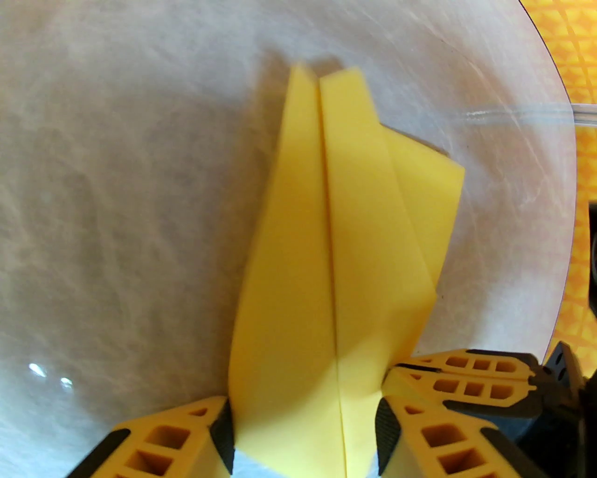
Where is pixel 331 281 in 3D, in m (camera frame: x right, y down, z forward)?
(0.011, 0.010, 0.099)

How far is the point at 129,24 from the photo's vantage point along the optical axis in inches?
2.22

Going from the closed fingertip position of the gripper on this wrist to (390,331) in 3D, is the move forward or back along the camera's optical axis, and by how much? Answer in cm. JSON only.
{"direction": "forward", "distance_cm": 2.6}

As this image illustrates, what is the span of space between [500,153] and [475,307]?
9.9cm

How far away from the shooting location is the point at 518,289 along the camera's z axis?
0.212 meters

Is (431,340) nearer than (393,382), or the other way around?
(393,382)

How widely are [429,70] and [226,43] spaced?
9.4cm

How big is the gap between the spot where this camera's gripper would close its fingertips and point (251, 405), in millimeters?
12

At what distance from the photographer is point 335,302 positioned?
10.1 centimetres

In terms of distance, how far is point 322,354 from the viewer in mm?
102

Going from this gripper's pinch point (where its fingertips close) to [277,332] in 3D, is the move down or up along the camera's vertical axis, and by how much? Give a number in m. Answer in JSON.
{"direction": "up", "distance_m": 0.021}

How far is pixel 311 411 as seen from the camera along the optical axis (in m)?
0.106

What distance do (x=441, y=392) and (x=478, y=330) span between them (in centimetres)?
10.2

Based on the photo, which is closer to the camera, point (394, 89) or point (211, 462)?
point (211, 462)

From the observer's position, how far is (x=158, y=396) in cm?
7.9

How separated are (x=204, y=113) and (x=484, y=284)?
0.586ft

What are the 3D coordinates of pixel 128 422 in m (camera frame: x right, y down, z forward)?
(-0.045, 0.045, 0.064)

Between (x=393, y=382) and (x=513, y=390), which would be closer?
(x=513, y=390)

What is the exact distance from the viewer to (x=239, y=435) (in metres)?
0.094

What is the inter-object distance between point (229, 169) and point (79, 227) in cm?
4.3

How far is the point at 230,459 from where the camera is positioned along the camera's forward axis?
83 millimetres

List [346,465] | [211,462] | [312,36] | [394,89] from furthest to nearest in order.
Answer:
[346,465]
[394,89]
[312,36]
[211,462]

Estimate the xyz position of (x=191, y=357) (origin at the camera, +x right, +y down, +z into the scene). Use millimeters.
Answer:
(-31, 31, 83)

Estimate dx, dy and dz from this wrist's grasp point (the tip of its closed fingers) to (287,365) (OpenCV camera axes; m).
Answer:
(0.002, -0.009, 0.005)

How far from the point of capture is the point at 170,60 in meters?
0.066

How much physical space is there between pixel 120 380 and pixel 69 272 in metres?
0.034

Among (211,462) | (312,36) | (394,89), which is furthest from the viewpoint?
(394,89)
